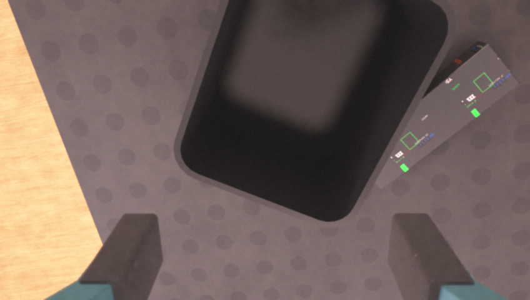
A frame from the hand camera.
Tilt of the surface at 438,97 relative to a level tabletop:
0°
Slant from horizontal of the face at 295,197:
90°
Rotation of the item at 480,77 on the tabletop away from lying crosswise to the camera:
45°
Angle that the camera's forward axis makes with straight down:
22°
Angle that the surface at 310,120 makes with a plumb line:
90°
